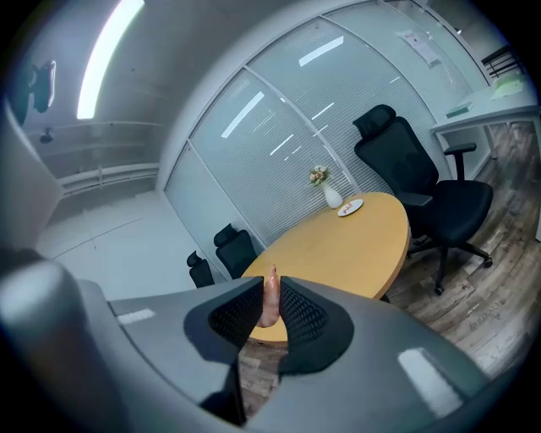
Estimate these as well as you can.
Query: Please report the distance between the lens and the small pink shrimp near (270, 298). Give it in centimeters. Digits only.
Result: 10.0
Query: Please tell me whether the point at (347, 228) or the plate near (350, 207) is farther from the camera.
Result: plate near (350, 207)
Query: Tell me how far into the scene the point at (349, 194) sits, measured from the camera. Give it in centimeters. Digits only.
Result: 97.2
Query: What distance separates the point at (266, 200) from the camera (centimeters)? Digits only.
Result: 125.4
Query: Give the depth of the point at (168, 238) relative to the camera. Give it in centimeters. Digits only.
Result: 170.5
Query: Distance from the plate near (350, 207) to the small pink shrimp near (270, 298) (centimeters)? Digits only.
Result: 69.3
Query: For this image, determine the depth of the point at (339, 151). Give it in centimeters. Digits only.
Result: 88.6
